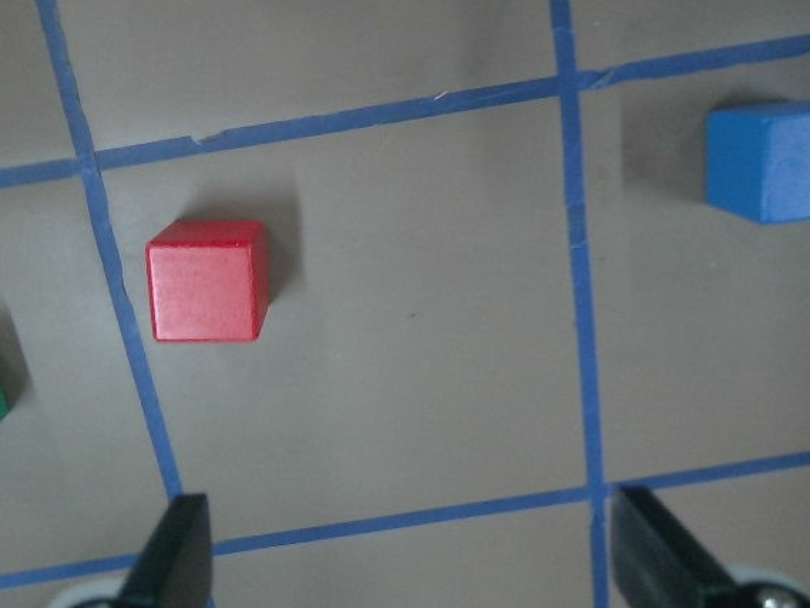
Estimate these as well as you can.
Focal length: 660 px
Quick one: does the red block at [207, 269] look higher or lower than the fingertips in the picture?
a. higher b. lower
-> a.
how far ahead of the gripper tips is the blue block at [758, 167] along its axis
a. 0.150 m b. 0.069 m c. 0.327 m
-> a.
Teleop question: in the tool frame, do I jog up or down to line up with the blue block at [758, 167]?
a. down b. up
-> b.
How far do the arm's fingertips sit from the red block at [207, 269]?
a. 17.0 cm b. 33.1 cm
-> a.
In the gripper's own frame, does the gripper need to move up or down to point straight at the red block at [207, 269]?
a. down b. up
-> b.
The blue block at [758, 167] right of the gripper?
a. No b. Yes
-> b.
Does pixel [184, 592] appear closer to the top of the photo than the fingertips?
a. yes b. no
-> b.
